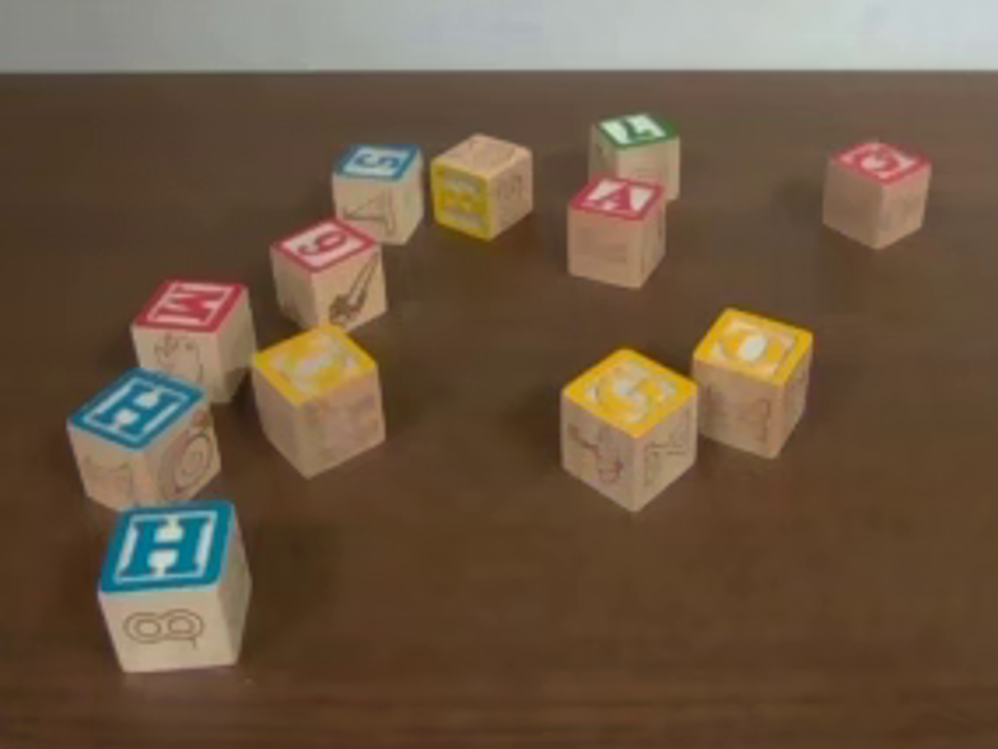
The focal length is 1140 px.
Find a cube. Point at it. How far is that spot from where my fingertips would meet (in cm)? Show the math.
Where the fingertips would meet: pixel (535, 617), depth ≈ 9.5 cm
Cube: pixel (173, 579), depth ≈ 27.6 cm
Forward = object depth − fingertip depth = 27.6 − 9.5 = 18.1 cm
Right of the fingertips ≈ -9.0 cm
Down from the fingertips ≈ 5.5 cm
Straight-line distance = √(forward² + right² + down²) = √(18.1² + (-9.0)² + 5.5²) = 20.9 cm
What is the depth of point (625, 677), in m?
0.286
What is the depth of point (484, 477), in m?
0.349
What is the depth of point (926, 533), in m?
0.327
